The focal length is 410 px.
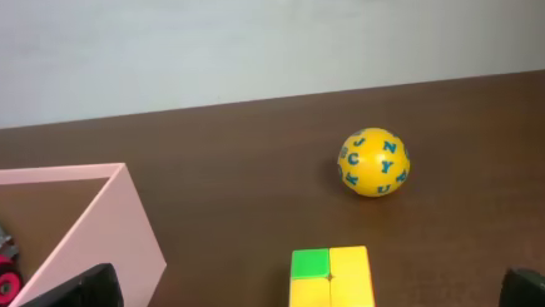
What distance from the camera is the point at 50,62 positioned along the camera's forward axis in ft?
2.030

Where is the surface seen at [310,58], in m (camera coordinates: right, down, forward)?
(0.057, -0.141, 0.595)

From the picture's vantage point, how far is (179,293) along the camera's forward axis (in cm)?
32.8

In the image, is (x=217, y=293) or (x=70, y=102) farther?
(x=70, y=102)

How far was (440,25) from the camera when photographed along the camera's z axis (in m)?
0.558

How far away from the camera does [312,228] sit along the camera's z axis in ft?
1.199

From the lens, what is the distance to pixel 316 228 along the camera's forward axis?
365 millimetres

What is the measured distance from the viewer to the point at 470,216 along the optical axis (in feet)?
1.127

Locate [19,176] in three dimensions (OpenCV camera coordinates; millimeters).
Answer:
(-178, 16, 308)

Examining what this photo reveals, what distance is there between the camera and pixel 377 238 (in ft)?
1.118

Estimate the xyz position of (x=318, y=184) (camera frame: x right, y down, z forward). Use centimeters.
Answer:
(4.9, 3.2, 42.0)

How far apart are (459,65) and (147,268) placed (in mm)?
512

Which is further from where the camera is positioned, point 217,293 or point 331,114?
point 331,114

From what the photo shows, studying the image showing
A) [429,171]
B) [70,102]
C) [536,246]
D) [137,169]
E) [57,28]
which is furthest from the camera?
[70,102]

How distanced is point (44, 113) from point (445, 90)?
61.2 cm

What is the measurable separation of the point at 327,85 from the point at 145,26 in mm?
274

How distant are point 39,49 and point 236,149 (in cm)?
33.7

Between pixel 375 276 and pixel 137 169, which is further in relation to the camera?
pixel 137 169

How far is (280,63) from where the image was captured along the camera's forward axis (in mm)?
602

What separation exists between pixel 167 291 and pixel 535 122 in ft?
1.457

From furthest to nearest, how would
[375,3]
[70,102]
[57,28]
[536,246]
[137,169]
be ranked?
[70,102]
[57,28]
[375,3]
[137,169]
[536,246]

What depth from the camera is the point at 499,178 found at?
38.0 centimetres

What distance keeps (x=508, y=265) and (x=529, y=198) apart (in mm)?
91
